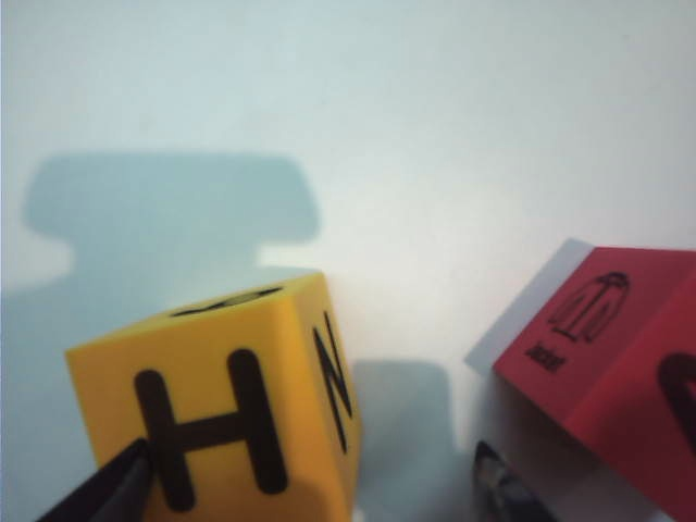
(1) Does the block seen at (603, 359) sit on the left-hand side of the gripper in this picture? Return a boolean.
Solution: False
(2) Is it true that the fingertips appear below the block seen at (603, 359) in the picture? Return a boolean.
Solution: True
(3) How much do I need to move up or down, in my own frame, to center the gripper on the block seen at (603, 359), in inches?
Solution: 0.2 inches up
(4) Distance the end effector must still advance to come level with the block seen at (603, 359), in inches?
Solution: Approx. 0.9 inches
